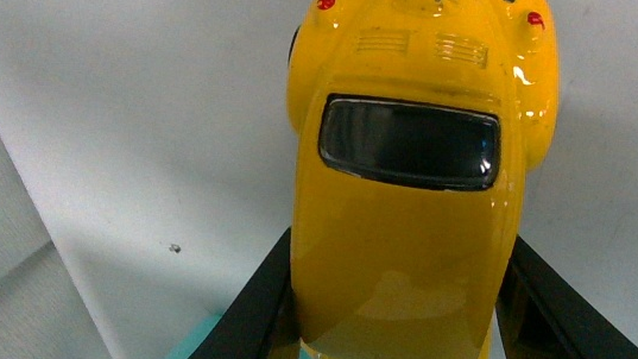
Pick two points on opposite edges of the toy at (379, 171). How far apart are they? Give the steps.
True size ≈ 3.5 cm
Edges: (297, 171), (525, 171)
Size in the image = 525 - 297 = 228 px
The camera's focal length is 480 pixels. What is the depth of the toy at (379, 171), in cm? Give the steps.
Distance = focal length * true size / size in the image = 480 * 3.5 / 228 = 7.4 cm
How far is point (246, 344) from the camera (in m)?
0.065
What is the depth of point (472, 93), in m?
0.068
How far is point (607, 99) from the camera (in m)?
0.099
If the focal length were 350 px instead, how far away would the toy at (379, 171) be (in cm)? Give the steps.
Distance = focal length * true size / size in the image = 350 * 3.5 / 228 = 5.4 cm
